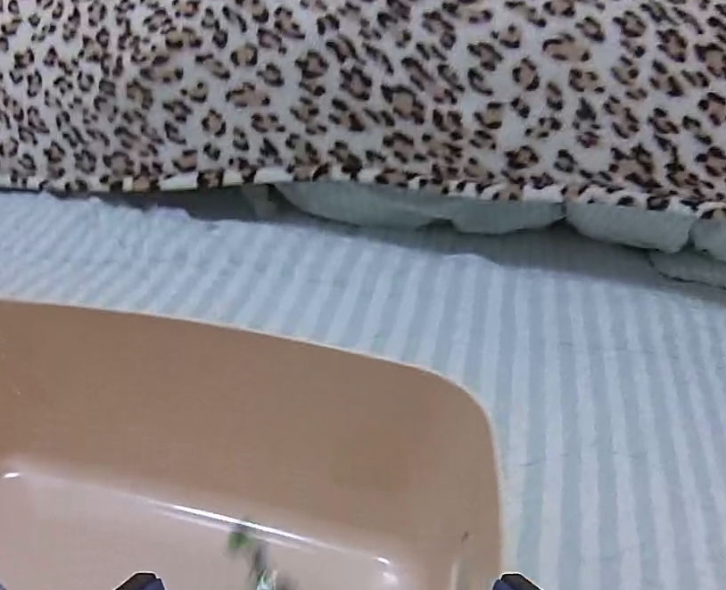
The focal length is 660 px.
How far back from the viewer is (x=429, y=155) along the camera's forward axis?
611 mm

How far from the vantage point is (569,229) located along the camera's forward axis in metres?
0.74

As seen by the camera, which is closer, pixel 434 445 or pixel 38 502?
pixel 434 445

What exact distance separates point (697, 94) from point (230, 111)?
17.07 inches

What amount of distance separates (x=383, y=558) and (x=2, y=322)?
237mm

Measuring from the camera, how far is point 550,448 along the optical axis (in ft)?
1.35

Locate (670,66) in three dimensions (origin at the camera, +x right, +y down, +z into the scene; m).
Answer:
(0.275, -0.219, 0.538)

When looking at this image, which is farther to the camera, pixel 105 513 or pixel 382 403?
pixel 105 513

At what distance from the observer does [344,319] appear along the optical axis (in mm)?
535

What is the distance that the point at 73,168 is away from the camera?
671 millimetres

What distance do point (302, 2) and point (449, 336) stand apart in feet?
1.09

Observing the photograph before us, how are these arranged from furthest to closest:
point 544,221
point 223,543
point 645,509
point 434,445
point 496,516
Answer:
1. point 544,221
2. point 645,509
3. point 223,543
4. point 434,445
5. point 496,516

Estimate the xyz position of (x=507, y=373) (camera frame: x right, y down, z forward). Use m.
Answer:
(0.108, 0.056, 0.487)

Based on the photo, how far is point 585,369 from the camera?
494 mm

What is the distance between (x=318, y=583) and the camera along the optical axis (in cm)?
31.0

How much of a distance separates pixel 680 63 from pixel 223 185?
452 mm

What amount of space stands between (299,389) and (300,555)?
91 mm

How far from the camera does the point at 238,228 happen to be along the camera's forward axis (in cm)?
63.4

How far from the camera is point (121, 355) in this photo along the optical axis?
0.32 m

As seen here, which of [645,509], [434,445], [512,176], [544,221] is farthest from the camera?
[544,221]

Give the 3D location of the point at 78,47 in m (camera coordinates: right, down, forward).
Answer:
(-0.295, -0.278, 0.638)

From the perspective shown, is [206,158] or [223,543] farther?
[206,158]

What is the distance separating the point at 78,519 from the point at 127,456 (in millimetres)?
46
